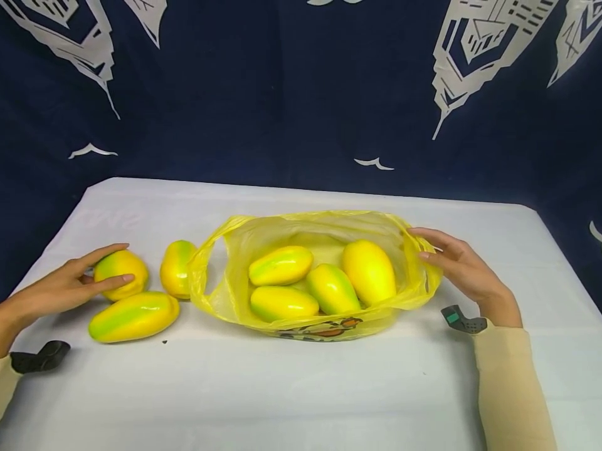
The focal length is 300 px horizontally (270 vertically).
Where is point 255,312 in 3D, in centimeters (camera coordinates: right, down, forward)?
(-6.9, 14.6, 46.0)

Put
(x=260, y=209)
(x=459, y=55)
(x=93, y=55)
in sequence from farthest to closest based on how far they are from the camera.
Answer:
(x=260, y=209) → (x=93, y=55) → (x=459, y=55)

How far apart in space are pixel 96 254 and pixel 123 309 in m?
0.105

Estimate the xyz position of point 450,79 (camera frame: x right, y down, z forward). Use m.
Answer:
(0.237, -0.259, 0.456)

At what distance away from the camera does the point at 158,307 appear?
17.31 inches

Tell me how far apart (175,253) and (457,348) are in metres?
0.482

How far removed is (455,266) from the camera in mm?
397

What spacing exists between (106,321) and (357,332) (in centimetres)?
35.7

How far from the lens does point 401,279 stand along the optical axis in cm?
49.6

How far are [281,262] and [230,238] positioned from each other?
0.329 feet

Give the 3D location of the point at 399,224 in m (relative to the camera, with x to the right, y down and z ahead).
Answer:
(0.154, -0.002, 0.456)

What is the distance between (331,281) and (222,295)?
0.166m

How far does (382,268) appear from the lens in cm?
47.7

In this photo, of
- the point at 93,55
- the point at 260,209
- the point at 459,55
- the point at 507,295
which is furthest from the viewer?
the point at 260,209

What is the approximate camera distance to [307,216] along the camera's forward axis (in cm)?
45.7

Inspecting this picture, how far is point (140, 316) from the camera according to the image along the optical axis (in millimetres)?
436

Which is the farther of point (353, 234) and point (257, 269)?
point (353, 234)

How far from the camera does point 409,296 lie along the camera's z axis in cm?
41.7

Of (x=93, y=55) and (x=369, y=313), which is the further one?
(x=93, y=55)

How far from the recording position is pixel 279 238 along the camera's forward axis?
56.9cm

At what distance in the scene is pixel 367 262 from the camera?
18.96 inches

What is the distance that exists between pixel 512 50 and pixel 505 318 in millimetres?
424

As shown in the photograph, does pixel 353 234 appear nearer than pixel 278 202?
Yes
